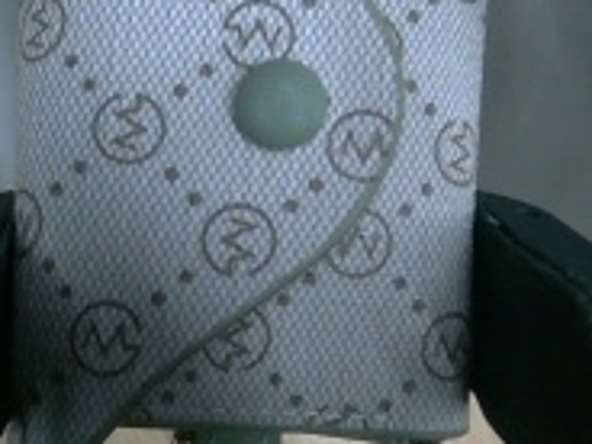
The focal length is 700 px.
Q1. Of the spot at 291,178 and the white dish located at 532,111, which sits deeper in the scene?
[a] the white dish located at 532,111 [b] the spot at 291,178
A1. [a]

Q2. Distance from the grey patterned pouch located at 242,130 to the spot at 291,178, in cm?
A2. 0.8 cm.

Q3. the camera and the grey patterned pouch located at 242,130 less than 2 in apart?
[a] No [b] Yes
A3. [a]

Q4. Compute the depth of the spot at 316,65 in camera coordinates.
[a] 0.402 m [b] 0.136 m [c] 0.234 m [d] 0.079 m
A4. [d]

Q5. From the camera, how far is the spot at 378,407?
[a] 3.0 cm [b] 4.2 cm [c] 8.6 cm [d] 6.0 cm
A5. [c]

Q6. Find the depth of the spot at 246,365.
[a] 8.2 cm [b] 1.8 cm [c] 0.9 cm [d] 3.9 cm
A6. [a]

